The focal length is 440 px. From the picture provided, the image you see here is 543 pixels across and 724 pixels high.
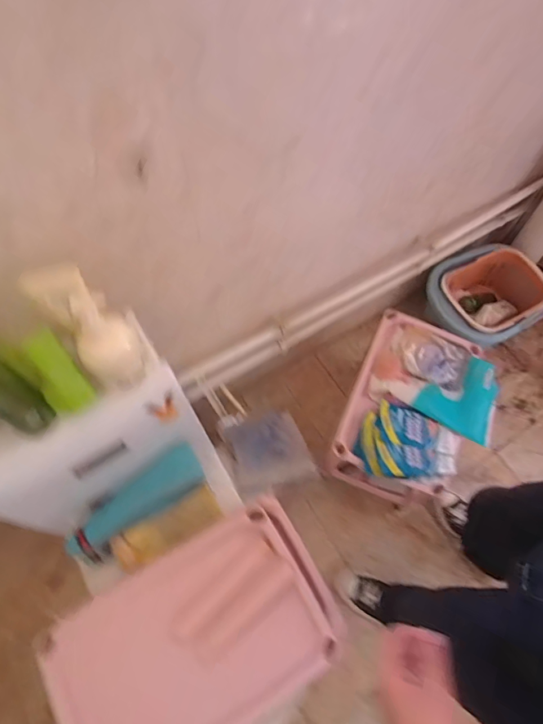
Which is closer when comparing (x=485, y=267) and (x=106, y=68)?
(x=106, y=68)

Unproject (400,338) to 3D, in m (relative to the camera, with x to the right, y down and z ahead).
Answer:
(0.355, -0.064, 1.216)

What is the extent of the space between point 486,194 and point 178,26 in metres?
1.11

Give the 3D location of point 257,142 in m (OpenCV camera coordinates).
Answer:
(-0.021, -0.336, 0.678)

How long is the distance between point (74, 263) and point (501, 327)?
120.5 cm

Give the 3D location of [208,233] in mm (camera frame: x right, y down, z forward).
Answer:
(-115, -233, 801)

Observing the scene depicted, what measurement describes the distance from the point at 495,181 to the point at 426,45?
0.56m

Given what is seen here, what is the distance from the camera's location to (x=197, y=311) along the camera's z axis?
3.081ft

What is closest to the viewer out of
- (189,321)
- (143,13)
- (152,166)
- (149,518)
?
(143,13)

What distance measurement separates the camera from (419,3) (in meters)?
0.77

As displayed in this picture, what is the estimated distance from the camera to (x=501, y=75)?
0.96 m

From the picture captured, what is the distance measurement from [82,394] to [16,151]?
313mm

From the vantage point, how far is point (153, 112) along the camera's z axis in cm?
55.7

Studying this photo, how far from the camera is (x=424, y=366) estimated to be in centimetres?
117.9

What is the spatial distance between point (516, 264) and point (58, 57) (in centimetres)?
142.4

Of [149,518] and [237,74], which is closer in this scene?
[237,74]

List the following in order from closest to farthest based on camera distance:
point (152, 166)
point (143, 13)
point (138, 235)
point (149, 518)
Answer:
point (143, 13) → point (152, 166) → point (138, 235) → point (149, 518)

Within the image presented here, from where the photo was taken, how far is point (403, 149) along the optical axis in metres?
1.07

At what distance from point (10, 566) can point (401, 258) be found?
4.458ft

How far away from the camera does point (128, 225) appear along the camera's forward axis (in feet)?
2.21

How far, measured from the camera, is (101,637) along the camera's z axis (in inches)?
29.31

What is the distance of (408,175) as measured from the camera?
1142 mm
